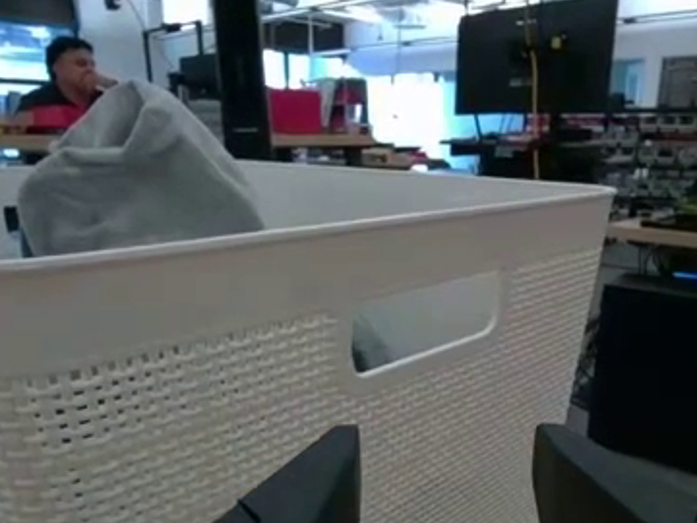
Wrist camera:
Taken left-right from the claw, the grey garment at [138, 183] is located 119 mm to the left.
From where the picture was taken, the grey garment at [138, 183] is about 273 mm away.
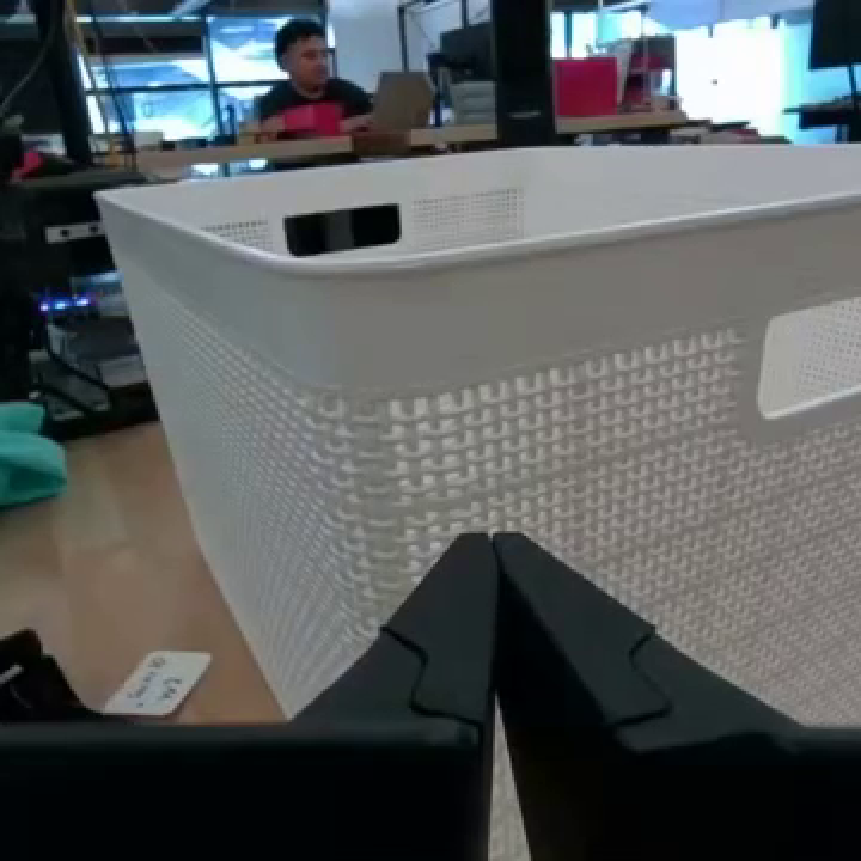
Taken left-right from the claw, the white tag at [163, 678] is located 136 mm to the left.
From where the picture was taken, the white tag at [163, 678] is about 383 mm away.
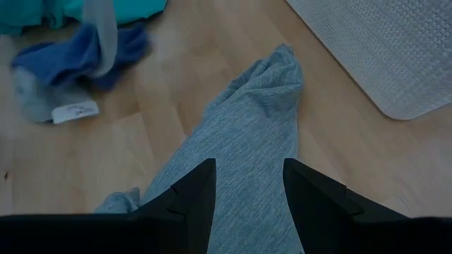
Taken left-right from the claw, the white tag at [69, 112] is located 218 mm to the left.
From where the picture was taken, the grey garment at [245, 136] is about 204 mm away.
